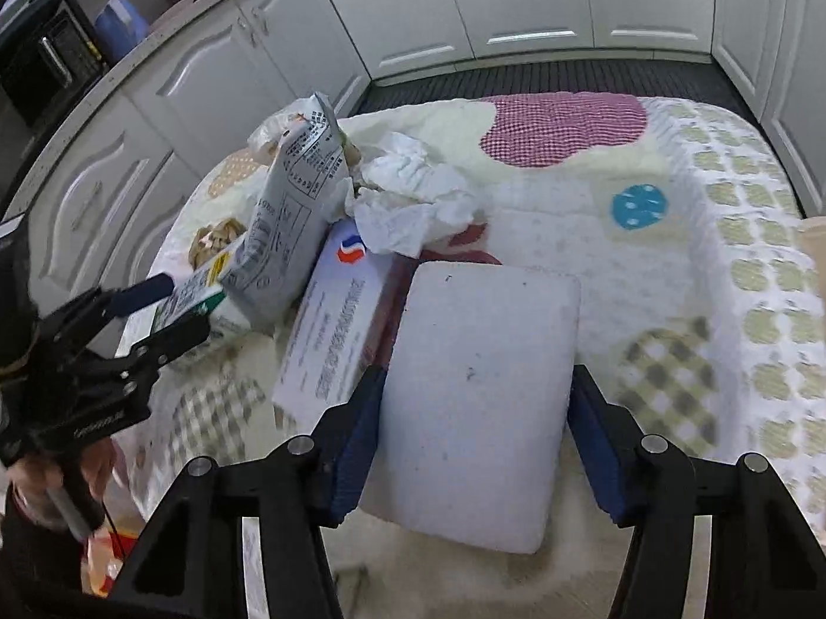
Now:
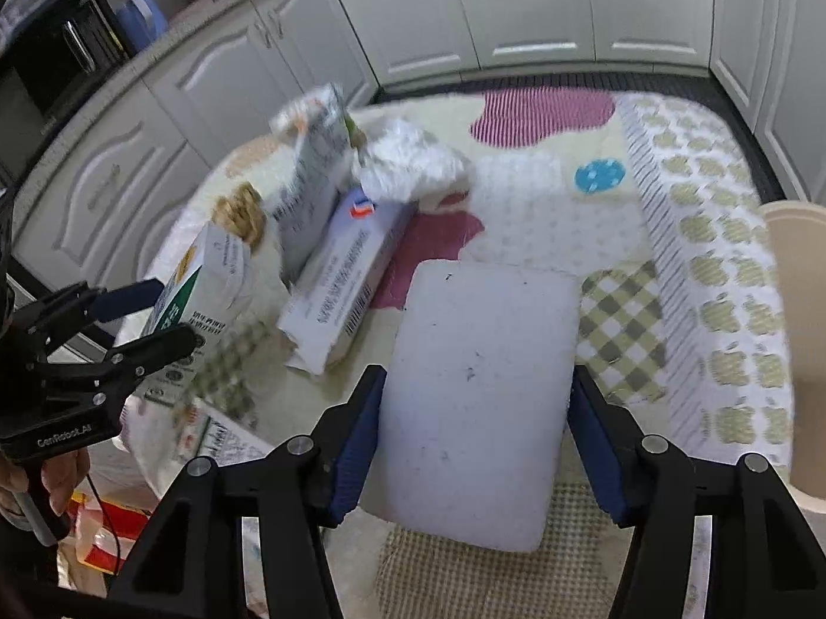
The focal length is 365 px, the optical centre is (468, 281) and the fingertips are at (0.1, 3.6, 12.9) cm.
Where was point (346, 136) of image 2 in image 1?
[339, 151]
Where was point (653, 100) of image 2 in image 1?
[687, 108]
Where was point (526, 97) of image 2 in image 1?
[543, 103]
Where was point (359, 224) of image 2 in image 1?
[351, 271]
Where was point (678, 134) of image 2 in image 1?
[720, 152]
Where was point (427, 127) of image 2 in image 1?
[430, 141]
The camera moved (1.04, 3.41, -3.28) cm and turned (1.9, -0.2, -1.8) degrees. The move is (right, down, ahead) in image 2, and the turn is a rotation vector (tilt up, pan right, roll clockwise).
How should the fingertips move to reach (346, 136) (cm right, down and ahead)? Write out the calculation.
Match in image 1: (339, 151)
Lens distortion: too large to triangulate
Depth by eye ≈ 21.9 cm
Right of the camera ≈ -8.1 cm
Down from the camera ≈ -9.6 cm
From the fingertips = (right, down, depth) - fingertips = (-8.1, -9.6, 21.9) - (0.1, 3.6, 12.9) = (-8.2, -13.2, 9.0) cm
Is that point where the fingertips would close? no
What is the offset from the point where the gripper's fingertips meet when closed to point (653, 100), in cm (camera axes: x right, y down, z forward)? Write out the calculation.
Match in image 1: (687, 108)
Lens distortion: too large to triangulate
Depth by eye ≈ 23.4 cm
Right of the camera ≈ 14.5 cm
Down from the camera ≈ -14.2 cm
From the fingertips = (right, down, depth) - fingertips = (14.5, -14.2, 23.4) - (0.1, 3.6, 12.9) = (14.4, -17.8, 10.5) cm
Is that point where the fingertips would close? no
